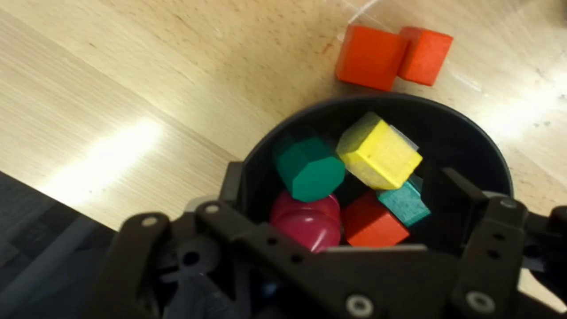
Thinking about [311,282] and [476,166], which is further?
[476,166]

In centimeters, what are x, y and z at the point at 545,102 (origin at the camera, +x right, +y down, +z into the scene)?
(18.4, -4.1, 23.0)

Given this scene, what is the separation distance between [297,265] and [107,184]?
0.800 feet

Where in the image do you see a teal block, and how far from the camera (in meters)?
(404,204), 0.228 meters

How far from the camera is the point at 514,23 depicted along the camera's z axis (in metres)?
0.208

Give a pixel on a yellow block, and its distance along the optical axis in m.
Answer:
(382, 153), 0.204 m

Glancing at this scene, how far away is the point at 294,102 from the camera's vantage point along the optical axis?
0.772 feet

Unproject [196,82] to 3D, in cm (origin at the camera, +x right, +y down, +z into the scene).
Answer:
(-6.3, -5.6, 23.2)

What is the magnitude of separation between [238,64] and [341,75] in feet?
0.240

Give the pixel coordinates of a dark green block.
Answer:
[309, 171]

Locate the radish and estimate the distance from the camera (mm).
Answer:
(309,222), 219 mm

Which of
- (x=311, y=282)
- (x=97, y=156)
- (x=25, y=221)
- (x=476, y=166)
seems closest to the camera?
(x=311, y=282)

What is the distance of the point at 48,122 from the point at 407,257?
0.272 meters

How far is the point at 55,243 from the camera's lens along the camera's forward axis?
3.198ft

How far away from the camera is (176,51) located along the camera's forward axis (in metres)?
0.223

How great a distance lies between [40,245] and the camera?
143.8cm

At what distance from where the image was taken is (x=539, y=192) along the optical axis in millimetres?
259

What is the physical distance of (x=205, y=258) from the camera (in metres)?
0.114

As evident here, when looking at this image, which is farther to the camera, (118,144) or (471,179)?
(118,144)

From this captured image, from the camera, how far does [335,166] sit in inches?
8.06

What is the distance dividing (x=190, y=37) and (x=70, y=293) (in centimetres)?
127.1

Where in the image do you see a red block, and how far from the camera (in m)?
[374, 222], 0.234 m
